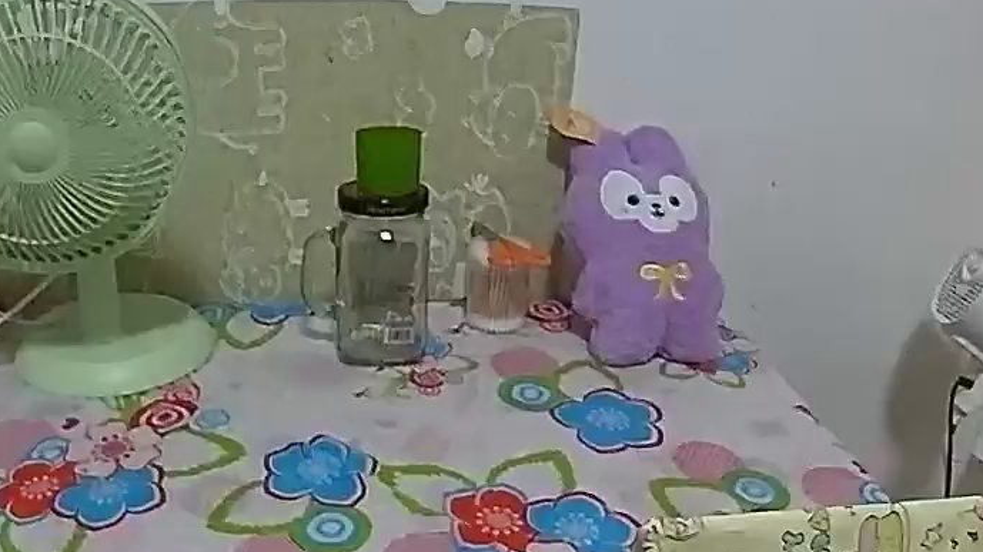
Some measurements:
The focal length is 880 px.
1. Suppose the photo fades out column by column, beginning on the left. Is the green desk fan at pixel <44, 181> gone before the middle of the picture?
yes
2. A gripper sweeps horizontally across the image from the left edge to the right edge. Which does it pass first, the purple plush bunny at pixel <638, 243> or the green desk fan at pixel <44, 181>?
the green desk fan
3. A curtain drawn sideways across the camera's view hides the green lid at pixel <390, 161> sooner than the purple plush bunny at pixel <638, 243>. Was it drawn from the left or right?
left
